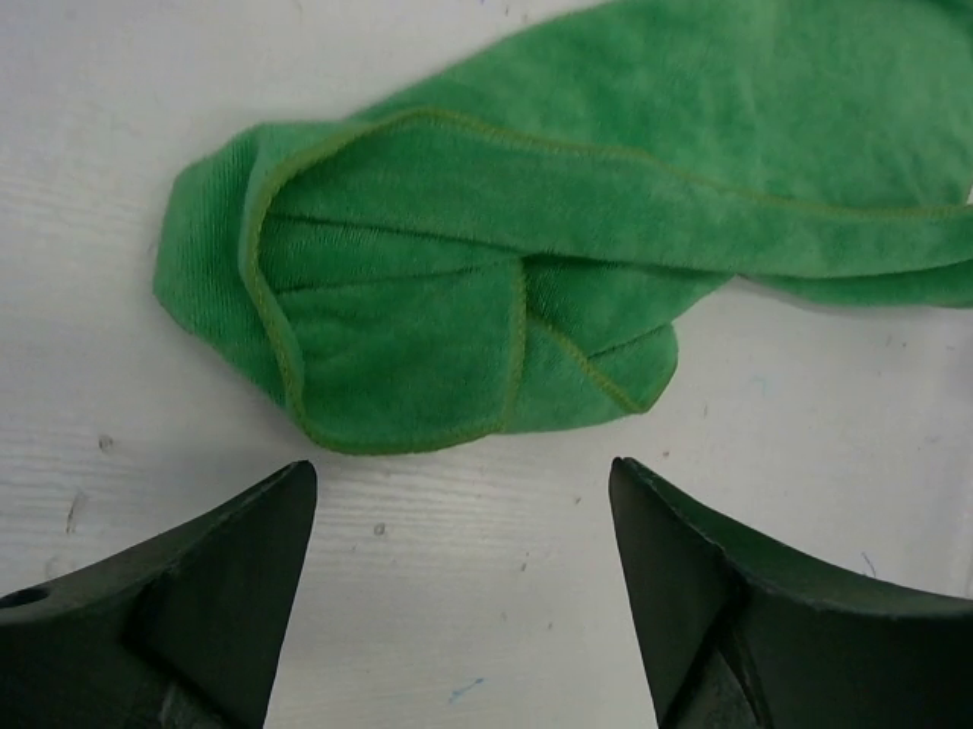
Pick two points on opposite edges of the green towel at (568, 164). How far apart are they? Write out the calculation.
Physical size ≈ 15.2 cm
Edge pixels: (525, 32), (649, 406)
Size in the image = sqrt((649 - 525)^2 + (406 - 32)^2) = 394 px
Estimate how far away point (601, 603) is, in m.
0.27
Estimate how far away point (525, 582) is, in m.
0.25
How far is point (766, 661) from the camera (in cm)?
6.7
